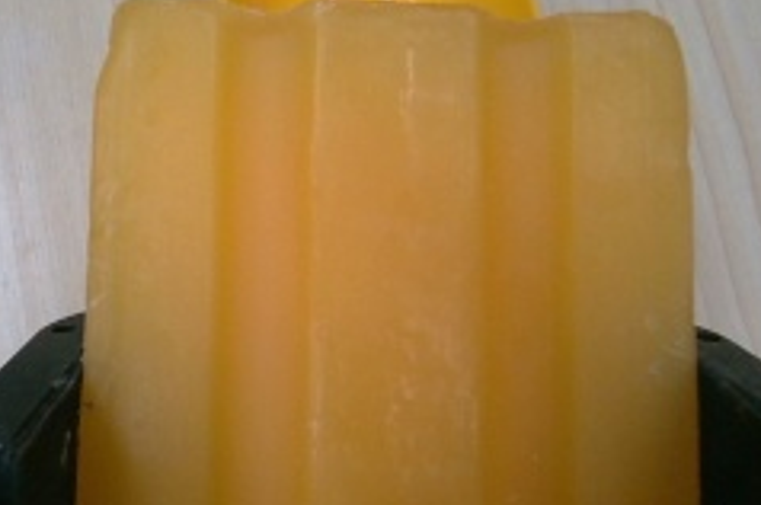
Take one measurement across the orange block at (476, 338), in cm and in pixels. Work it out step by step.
Actual size ≈ 6.7 cm
Edge pixels: (84, 338), (692, 338)
Size in the image = 692 - 84 = 608 px
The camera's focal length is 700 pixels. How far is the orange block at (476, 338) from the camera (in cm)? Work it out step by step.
Depth = focal length * actual size / size in the image = 700 * 6.7 / 608 = 7.7 cm
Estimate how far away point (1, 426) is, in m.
0.07
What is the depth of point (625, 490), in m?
0.07
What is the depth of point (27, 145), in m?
0.20
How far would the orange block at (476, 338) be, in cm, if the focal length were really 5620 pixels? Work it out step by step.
Depth = focal length * actual size / size in the image = 5620 * 6.7 / 608 = 61.9 cm
